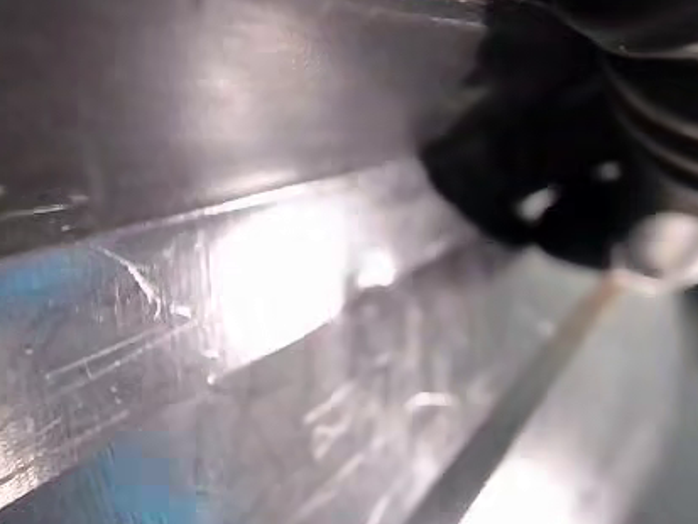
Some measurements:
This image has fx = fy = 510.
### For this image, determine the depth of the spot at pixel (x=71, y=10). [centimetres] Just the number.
7.2

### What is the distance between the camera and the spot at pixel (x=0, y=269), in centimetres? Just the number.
6.4

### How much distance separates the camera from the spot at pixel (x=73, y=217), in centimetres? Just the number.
7.0

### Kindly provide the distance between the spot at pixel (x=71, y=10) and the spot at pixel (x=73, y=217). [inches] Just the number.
1.1

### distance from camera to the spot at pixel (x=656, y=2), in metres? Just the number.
0.067

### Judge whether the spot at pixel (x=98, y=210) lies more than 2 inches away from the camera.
yes

